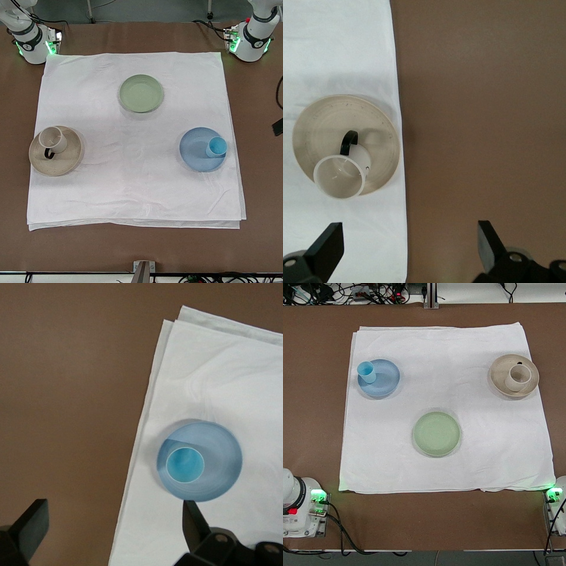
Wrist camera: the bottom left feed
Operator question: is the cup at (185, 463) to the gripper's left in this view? nope
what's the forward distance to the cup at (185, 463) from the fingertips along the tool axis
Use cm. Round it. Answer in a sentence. Depth-wise, along the approach, the cup at (185, 463) lies in front of the fingers by 38cm.
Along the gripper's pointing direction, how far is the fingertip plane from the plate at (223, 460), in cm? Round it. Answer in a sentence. Projected onto the approach axis, the distance from the fingertips to the plate at (223, 460) comes to 37cm.
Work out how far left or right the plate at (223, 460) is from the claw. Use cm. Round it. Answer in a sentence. The horizontal offset in the image from the tool tip to the plate at (223, 460) is 23cm to the right.
